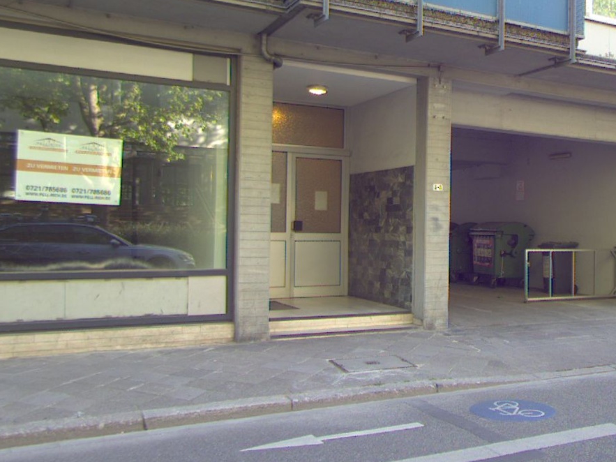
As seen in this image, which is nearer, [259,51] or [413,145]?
[259,51]

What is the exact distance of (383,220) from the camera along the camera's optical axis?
10360 mm

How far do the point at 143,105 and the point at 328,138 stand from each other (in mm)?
3005

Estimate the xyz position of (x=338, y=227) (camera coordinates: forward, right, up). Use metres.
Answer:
(11.58, 0.53, 0.06)

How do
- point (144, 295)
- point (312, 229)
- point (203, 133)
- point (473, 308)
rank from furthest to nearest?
point (312, 229)
point (473, 308)
point (203, 133)
point (144, 295)

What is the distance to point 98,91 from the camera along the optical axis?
9272 millimetres

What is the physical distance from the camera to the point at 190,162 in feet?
32.9

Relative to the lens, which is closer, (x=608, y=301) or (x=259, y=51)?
(x=259, y=51)

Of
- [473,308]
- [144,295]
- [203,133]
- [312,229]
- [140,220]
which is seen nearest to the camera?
[144,295]

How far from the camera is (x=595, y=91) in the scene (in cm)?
1039

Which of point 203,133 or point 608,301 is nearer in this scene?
point 203,133

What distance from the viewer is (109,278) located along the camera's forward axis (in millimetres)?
8053

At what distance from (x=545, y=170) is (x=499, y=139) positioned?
1594mm

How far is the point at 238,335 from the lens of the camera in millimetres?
8380

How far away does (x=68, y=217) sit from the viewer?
69.4ft

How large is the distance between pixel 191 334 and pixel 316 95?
4.57 meters

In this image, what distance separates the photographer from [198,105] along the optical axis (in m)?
9.54

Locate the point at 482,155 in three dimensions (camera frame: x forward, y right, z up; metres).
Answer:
(15.78, 4.11, 1.70)

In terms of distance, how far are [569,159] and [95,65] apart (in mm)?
9926

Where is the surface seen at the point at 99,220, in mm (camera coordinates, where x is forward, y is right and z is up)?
(21458, -5990, 296)

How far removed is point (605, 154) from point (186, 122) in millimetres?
8105

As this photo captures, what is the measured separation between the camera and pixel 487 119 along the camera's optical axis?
406 inches

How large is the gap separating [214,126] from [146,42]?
134cm
